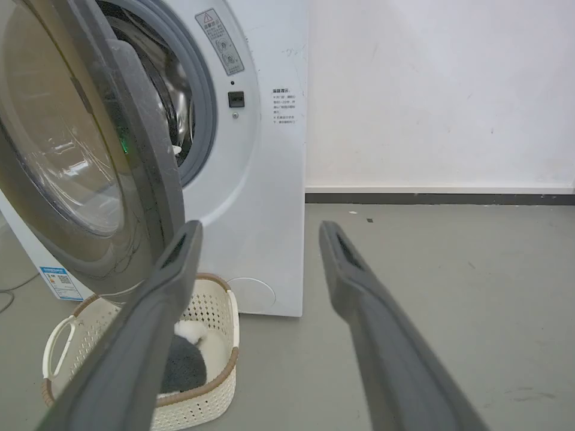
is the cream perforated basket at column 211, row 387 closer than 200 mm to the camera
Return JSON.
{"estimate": false}
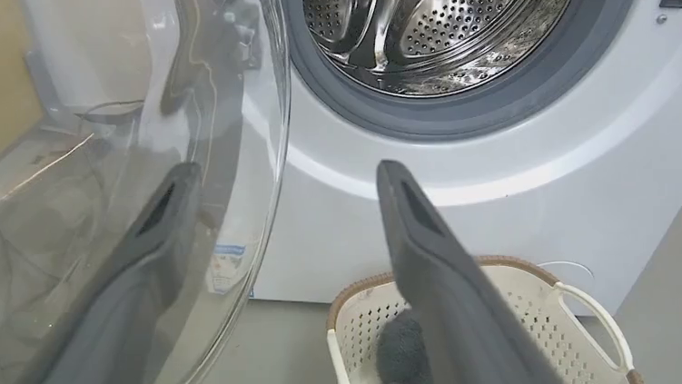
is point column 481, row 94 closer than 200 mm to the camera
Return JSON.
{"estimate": false}
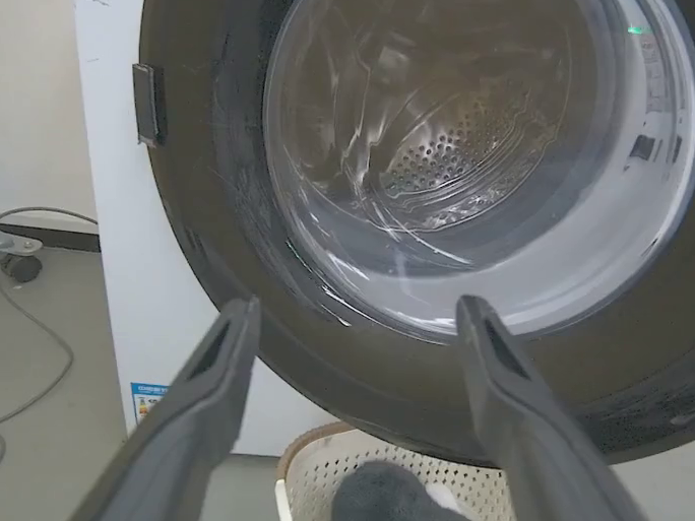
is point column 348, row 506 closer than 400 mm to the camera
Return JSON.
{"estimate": false}
